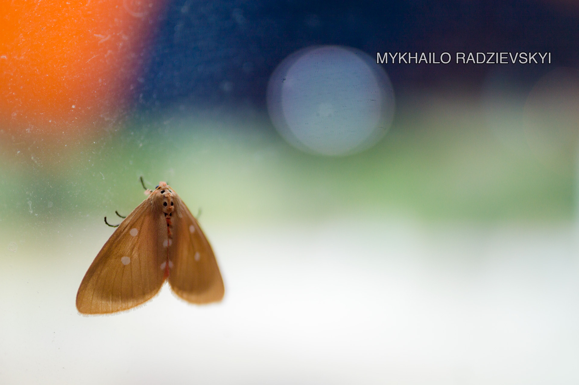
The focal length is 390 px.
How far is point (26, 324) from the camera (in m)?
0.053
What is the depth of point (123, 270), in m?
0.053
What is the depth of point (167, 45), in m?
0.064
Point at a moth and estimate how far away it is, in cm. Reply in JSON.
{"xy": [152, 258], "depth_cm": 5.6}
